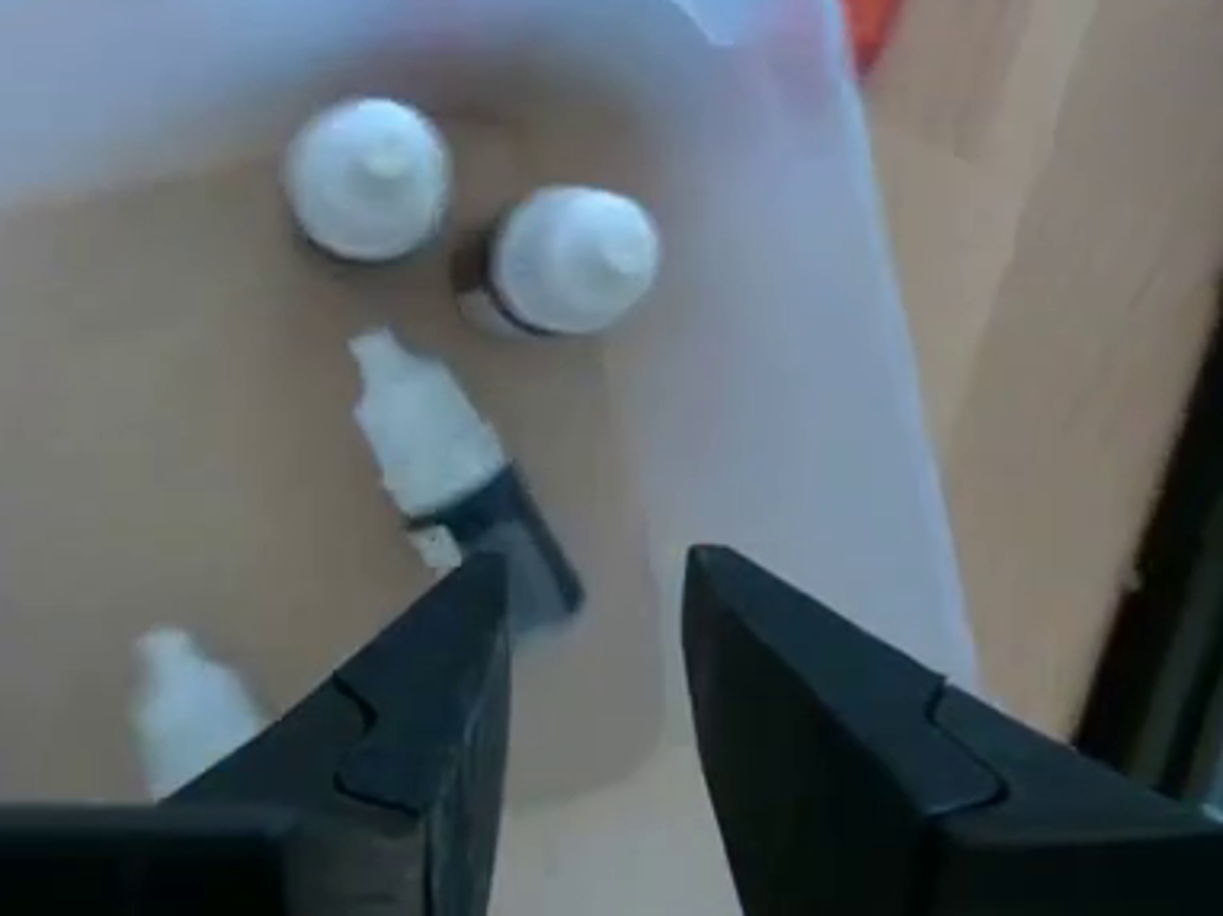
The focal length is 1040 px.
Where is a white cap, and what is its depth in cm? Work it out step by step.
Position in the image: (366, 164)
Endpoints: (286, 180), (449, 180)
Size in pixels = 449 - 286 = 163 px
Actual size ≈ 1.9 cm
Distance = focal length · actual size / size in pixels = 1040 · 1.9 / 163 = 12.1 cm
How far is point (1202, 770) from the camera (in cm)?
19.1
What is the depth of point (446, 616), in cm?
8.6
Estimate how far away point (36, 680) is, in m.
0.149
